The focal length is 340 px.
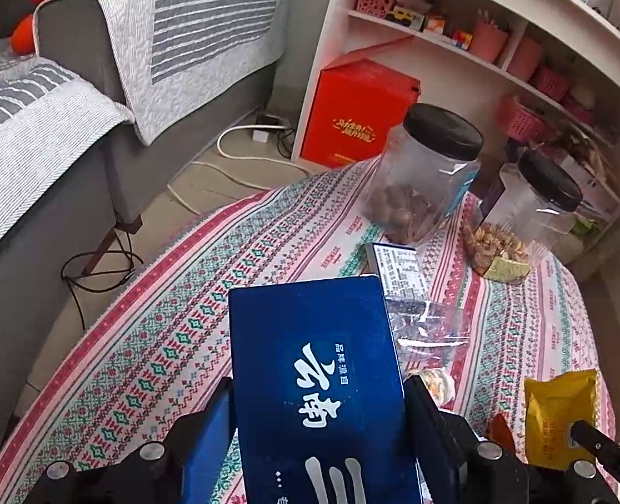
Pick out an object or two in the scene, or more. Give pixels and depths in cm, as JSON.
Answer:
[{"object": "dark blue carton", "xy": [321, 431], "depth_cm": 9.4}, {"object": "patterned tablecloth", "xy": [150, 355], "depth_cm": 26.2}, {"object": "packet", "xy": [556, 415], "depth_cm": 22.3}, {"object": "red box", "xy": [357, 110], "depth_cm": 86.5}, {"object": "small labelled box", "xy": [398, 266], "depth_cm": 37.1}]

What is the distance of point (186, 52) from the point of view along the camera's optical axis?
56.7 cm

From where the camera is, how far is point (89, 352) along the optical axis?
0.245 meters

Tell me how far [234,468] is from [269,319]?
175 mm

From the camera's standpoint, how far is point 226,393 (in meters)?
0.099

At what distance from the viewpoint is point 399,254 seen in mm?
386

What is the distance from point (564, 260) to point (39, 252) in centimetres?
130.9

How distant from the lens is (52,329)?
0.480m

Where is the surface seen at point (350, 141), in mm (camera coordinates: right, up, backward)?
(113, 315, -932)

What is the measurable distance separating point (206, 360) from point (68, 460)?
15.4 cm

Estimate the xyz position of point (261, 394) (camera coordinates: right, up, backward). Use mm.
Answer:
(-16, -45, -101)

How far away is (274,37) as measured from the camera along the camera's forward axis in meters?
0.898

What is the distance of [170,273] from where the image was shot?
32.4cm

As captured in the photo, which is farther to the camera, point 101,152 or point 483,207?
point 101,152

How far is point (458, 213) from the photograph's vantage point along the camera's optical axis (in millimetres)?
495

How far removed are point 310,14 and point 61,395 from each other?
1186mm

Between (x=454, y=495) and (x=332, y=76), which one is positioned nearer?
(x=454, y=495)

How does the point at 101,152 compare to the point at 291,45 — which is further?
the point at 291,45
